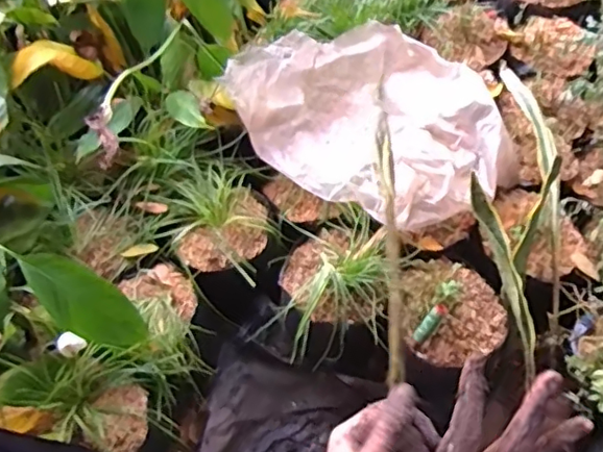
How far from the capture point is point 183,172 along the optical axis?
91.0 cm

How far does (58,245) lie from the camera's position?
845 mm

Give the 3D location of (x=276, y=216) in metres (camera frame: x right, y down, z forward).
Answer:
(-0.037, -0.015, 0.898)

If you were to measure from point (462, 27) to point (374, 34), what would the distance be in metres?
0.248

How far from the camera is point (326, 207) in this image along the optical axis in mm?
872

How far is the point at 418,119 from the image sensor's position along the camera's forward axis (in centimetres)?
89.0

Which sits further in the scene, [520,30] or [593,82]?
[520,30]

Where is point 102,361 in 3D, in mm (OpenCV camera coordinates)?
(-238, 163, 720)

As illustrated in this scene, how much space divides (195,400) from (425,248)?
0.407m

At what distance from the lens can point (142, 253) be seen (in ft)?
2.819

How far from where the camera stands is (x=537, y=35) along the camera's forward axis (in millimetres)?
1085

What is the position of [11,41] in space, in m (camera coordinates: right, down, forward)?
(-0.490, -0.313, 1.016)

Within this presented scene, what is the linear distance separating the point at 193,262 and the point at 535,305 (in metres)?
0.476

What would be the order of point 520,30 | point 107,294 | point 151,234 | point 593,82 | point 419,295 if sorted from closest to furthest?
1. point 107,294
2. point 419,295
3. point 151,234
4. point 593,82
5. point 520,30

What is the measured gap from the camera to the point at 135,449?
2.377 ft

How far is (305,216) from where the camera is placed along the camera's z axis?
0.886 metres

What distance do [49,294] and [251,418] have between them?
350 mm

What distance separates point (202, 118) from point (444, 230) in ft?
1.230

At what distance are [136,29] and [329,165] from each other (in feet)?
1.225

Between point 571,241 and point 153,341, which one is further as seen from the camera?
point 571,241

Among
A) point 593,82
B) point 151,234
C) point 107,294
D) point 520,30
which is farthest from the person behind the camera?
point 520,30

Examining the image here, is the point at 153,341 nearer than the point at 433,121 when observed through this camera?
Yes

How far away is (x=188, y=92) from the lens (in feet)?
3.058
